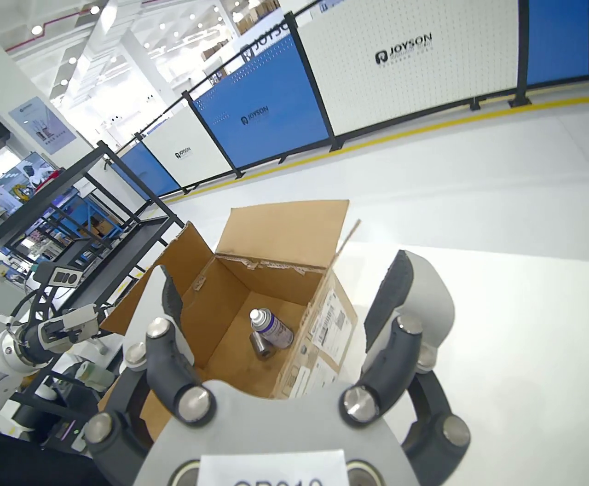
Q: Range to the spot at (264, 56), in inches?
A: I'd estimate 72.9 inches.
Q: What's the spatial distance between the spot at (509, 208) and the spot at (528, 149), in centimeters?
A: Estimated: 52.1 centimeters.
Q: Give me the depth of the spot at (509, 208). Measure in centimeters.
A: Maybe 105.2 centimeters.
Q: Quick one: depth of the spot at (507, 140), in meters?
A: Estimated at 1.323 meters.
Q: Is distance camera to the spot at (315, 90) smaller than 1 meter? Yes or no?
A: No
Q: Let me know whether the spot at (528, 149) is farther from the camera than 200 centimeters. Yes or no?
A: No
